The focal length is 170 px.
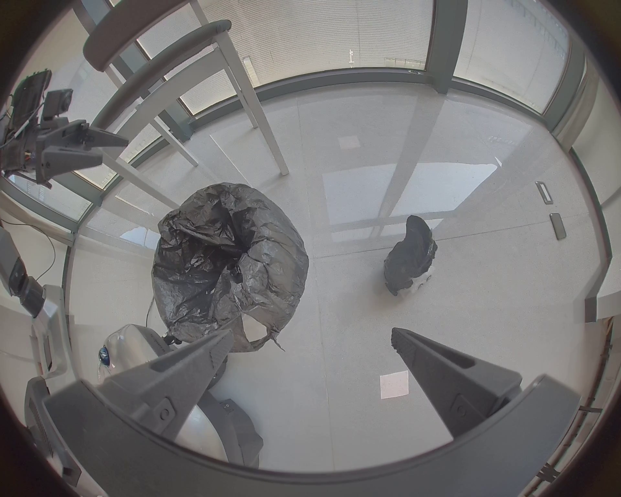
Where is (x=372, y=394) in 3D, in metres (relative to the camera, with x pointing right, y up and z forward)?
(0.148, -0.345, 0.303)

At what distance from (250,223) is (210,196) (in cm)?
10.5

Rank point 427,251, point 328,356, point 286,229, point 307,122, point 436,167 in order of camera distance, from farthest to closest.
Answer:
point 307,122
point 436,167
point 328,356
point 427,251
point 286,229

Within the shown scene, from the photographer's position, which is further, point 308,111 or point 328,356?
point 308,111

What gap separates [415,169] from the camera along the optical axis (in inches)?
17.55

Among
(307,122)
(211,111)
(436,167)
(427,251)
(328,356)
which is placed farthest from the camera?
(211,111)

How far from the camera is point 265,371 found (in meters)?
0.36

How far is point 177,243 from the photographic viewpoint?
24.2 centimetres

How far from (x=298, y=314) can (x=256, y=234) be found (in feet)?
0.89

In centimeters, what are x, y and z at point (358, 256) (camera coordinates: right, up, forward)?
(11.9, -1.9, 40.7)

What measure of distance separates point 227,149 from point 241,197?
2.031ft

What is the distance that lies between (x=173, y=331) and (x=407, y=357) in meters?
0.28

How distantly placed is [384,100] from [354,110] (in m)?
0.17

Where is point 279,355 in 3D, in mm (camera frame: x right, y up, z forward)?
(-76, -264, 371)

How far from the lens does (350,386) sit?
12.59 inches

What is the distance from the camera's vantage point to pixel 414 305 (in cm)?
34.7

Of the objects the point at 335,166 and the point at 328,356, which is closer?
the point at 328,356

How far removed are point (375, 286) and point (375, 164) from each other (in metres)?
0.37

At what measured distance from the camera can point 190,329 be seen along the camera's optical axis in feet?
0.59

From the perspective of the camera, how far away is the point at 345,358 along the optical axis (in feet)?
1.13

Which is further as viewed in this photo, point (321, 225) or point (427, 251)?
point (321, 225)

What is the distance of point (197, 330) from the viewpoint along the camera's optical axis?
0.590 feet

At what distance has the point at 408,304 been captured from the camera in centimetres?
35.2
